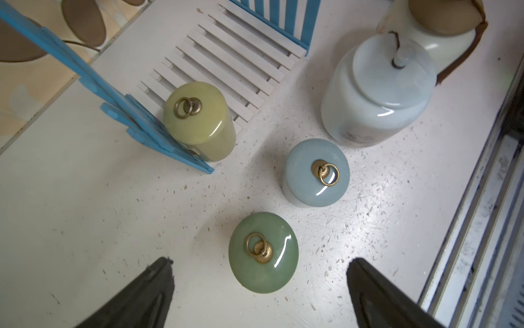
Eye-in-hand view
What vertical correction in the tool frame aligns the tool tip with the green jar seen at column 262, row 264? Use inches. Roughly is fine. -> 4 down
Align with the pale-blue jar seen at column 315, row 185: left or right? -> right
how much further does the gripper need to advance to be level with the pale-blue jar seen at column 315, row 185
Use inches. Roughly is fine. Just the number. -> 5
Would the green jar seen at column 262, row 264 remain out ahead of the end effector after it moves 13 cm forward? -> no
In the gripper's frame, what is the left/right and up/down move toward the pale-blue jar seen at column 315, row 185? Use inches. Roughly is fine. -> 2 to the right, then 1 down
